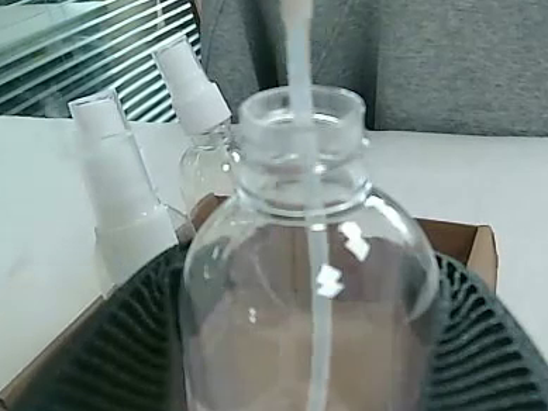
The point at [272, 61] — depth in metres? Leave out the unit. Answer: 0.596
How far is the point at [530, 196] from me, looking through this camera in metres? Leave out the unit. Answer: 0.374
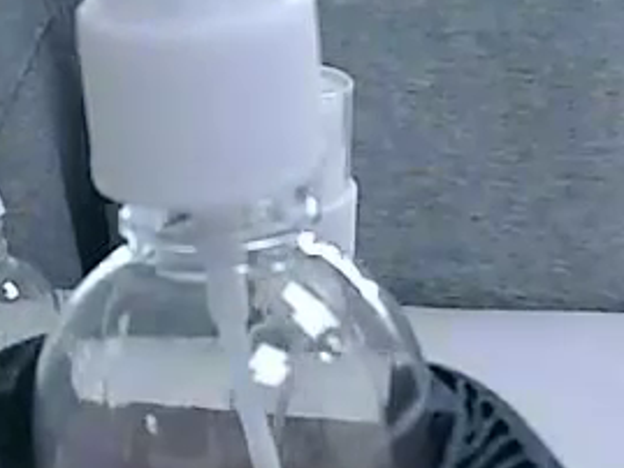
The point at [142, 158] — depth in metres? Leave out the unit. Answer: 0.097
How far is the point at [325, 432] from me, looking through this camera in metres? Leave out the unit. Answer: 0.105
